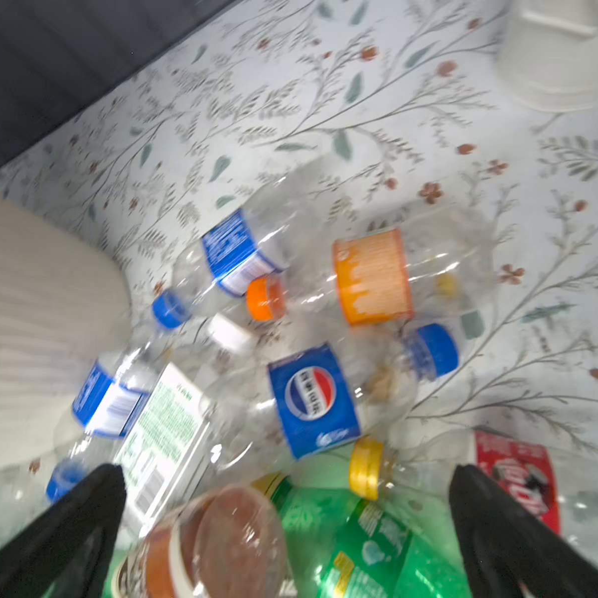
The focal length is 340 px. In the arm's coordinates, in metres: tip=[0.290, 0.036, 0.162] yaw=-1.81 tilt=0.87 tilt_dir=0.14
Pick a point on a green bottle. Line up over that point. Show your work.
Green bottle: at (371, 543)
Where the gripper would land: (365, 446)
Offset right in the picture ≈ 0.001 m
Offset up in the picture ≈ -0.044 m
Picture right, in the arm's axes = (cos(yaw), sin(yaw)) = (cos(-1.81), sin(-1.81)) = (-0.237, -0.972)
Picture up, in the arm's axes = (-sin(yaw), cos(yaw)) = (0.972, -0.237)
Move = offset right × picture right + offset up × picture up = 0.001 × (-0.237, -0.972) + (-0.044) × (0.972, -0.237) = (-0.043, 0.009) m
Goal = tip + move = (0.290, 0.036) + (-0.043, 0.009) = (0.247, 0.045) m
Distance to move = √((-0.043)² + 0.009²) = 0.044 m
Lined up to begin with (within 0.02 m)? 0.044 ≥ 0.02, so no
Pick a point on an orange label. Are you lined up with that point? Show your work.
Orange label: at (373, 277)
Where the gripper would land: (365, 446)
Offset right in the picture ≈ 0.017 m
Offset up in the picture ≈ 0.087 m
Picture right, in the arm's axes = (cos(yaw), sin(yaw)) = (cos(-1.81), sin(-1.81)) = (-0.237, -0.972)
Picture up, in the arm's axes = (-sin(yaw), cos(yaw)) = (0.972, -0.237)
Move = offset right × picture right + offset up × picture up = 0.017 × (-0.237, -0.972) + 0.087 × (0.972, -0.237) = (0.081, -0.037) m
Goal = tip + move = (0.290, 0.036) + (0.081, -0.037) = (0.371, -0.001) m
Distance to move = √(0.081² + (-0.037)²) = 0.089 m
Lined up (within 0.02 m)? 0.089 ≥ 0.02, so no
